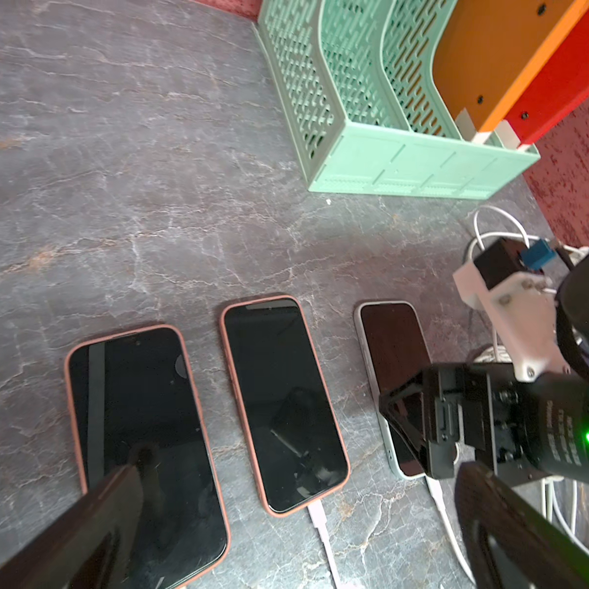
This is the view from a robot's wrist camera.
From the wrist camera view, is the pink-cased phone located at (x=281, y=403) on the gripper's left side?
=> Yes.
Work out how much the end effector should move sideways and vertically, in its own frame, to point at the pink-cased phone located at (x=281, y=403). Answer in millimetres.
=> left: 13 and down: 104
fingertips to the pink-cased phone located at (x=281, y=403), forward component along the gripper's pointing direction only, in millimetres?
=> 135
